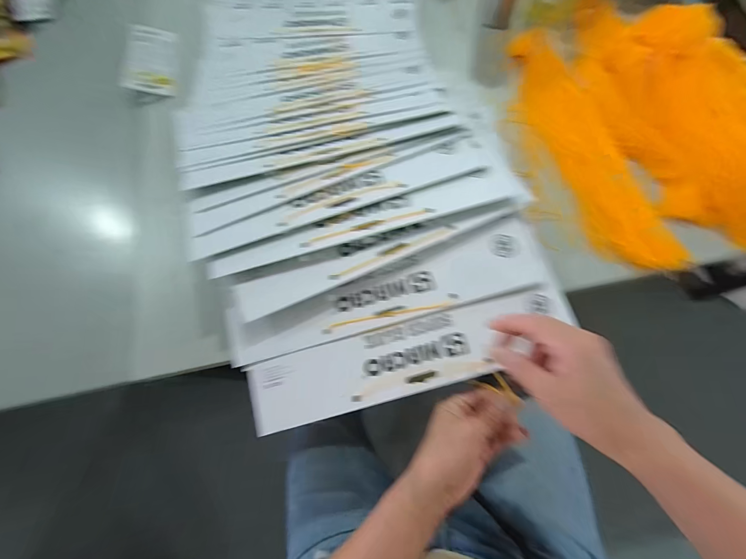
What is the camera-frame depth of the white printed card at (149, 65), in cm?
56.9
